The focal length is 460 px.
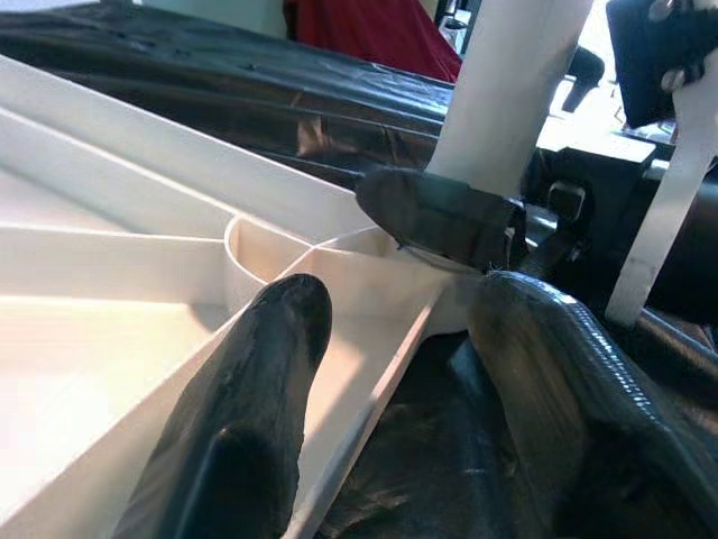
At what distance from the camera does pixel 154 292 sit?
16.5 centimetres

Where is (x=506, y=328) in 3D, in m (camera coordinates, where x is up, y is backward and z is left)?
(-0.012, -0.080, -0.025)

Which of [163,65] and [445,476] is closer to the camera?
[445,476]

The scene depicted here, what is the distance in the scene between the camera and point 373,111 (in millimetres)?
415

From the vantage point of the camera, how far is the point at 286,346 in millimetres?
71

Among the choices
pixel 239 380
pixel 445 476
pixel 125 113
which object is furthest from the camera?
pixel 125 113

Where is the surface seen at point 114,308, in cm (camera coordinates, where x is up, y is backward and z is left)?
(-1.6, -16.0, 9.2)

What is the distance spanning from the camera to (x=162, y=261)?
0.161 meters

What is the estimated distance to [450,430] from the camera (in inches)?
5.91

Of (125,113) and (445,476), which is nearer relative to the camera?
(445,476)

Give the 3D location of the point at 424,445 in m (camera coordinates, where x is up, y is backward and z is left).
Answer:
(-0.059, -0.145, -0.019)

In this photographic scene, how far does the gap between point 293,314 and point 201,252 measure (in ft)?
0.317

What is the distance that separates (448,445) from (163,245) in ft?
0.398

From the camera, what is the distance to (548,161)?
6.82 inches

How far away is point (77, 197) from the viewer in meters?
0.215

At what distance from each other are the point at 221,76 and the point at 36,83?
6.69 inches

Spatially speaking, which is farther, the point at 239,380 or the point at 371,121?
the point at 371,121

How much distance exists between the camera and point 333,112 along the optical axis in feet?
1.283

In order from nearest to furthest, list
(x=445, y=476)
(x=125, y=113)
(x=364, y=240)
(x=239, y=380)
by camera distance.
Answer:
(x=239, y=380) < (x=445, y=476) < (x=364, y=240) < (x=125, y=113)

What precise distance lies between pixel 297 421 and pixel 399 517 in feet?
0.244

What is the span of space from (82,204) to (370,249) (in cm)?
14.6

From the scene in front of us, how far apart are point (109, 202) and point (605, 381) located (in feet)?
0.720

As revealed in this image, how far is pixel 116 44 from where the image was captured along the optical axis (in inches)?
17.40
